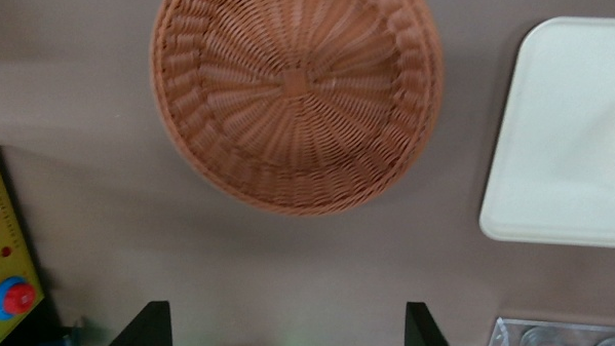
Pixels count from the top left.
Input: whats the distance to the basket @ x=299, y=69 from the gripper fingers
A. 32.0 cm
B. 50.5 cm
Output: A.
